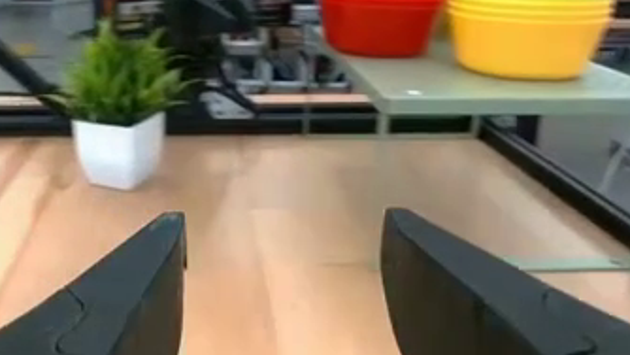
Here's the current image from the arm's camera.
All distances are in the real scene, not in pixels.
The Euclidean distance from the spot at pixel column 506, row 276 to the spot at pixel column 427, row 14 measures 478 millimeters.
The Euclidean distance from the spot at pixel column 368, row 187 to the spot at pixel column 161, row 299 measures 544 millimeters.
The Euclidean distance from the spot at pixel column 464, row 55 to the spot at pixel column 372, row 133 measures 274 millimeters.
